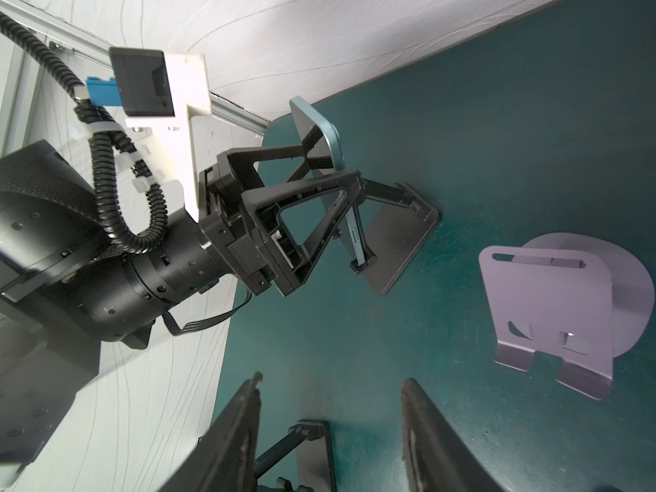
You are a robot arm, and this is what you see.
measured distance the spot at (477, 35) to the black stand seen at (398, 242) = 226 millimeters
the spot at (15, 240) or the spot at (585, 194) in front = The spot at (15, 240)
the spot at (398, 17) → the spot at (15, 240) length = 370 millimeters
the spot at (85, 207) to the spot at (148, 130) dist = 59 millimeters
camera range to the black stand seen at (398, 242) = 319 millimeters
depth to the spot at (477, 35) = 291 millimeters
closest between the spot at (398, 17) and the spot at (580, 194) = The spot at (580, 194)
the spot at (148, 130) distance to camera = 154 millimeters
